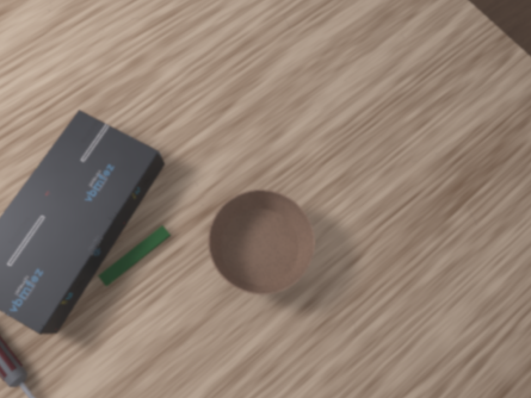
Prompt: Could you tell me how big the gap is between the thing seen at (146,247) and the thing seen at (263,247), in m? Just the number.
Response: 0.041

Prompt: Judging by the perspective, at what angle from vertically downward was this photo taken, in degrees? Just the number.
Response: 17

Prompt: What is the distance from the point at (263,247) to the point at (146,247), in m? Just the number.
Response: 0.101

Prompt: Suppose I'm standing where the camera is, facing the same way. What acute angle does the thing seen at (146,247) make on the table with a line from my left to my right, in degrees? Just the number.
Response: 41

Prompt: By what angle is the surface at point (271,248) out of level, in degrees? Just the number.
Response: 0

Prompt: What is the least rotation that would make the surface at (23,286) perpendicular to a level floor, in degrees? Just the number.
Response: 90

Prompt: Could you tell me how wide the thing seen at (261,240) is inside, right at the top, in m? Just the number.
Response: 0.084

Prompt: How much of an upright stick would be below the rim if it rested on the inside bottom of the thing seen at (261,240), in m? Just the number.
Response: 0.026

